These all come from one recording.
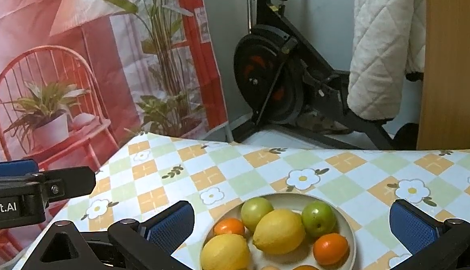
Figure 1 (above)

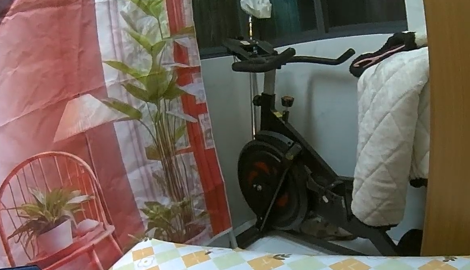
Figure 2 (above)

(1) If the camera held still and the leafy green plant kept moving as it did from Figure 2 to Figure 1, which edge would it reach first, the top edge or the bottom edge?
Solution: the top edge
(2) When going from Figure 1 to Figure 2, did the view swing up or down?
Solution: up
